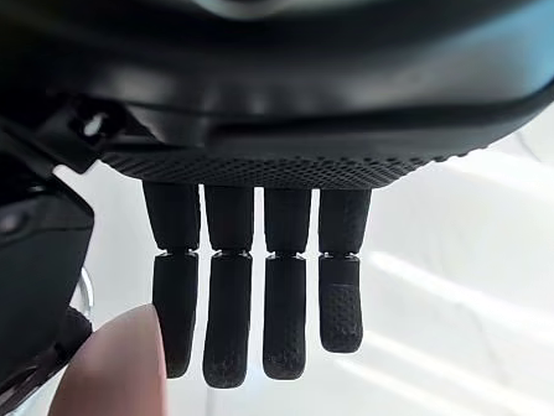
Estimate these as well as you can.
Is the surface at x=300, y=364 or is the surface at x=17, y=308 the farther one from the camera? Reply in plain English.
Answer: The farther one is the surface at x=300, y=364.
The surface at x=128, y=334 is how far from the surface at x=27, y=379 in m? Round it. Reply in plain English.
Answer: Somewhere around 0.03 meters.
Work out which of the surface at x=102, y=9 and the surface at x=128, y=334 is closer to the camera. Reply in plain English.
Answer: The surface at x=102, y=9 is the nearer one.
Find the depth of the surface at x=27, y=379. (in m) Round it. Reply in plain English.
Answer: Maybe 0.10 meters.
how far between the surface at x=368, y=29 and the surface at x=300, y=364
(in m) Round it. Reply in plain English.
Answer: ~0.11 meters
